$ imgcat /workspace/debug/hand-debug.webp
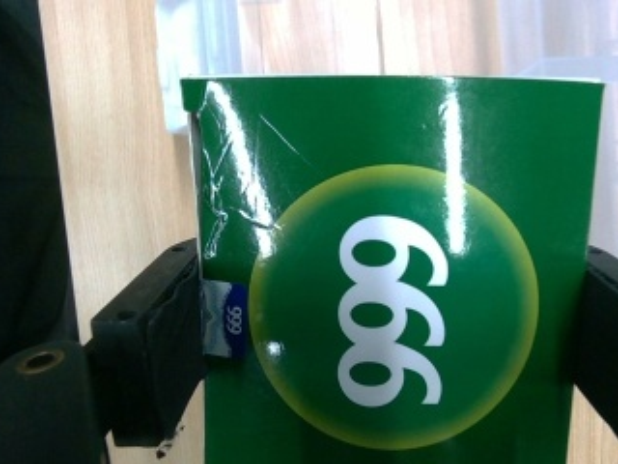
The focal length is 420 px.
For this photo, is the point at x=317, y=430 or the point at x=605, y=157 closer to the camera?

the point at x=317, y=430

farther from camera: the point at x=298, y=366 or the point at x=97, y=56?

the point at x=97, y=56

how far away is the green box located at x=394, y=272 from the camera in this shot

77 millimetres

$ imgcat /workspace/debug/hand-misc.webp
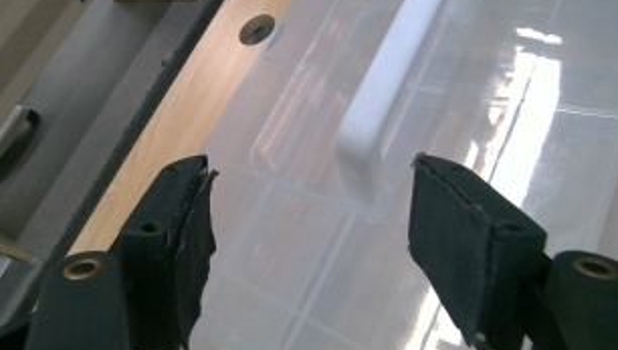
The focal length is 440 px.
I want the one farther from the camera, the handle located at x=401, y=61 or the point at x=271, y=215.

the point at x=271, y=215

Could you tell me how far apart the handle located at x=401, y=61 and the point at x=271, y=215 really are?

279 millimetres

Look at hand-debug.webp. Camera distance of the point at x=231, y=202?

79 millimetres

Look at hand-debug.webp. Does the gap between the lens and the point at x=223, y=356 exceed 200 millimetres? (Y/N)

N

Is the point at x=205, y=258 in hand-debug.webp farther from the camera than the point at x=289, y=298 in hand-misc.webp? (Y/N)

N

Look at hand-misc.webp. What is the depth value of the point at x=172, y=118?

519 millimetres

